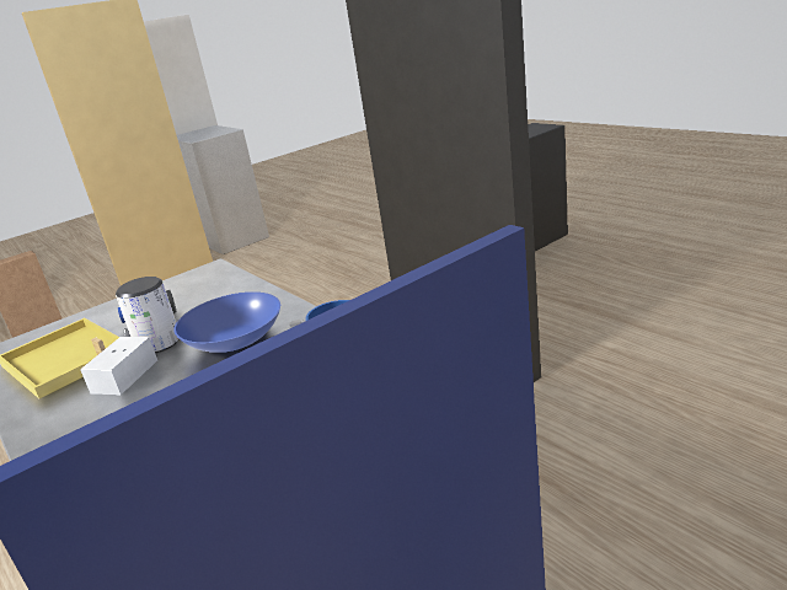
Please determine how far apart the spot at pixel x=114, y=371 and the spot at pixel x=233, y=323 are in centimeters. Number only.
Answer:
22
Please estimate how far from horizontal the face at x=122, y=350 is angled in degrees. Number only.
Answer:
1
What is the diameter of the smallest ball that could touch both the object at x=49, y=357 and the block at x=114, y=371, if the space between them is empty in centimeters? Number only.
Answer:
2
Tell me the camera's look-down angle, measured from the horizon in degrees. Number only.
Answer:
26
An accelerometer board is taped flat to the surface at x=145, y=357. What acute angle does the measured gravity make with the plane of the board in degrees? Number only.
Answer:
0
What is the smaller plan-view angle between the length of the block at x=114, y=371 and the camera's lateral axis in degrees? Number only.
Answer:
75
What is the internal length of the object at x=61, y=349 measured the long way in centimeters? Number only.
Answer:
17
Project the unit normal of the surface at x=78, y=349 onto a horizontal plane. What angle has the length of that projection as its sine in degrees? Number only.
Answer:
0
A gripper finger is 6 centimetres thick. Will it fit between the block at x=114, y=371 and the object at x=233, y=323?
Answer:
no
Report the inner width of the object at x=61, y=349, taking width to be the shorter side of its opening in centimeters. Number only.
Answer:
14
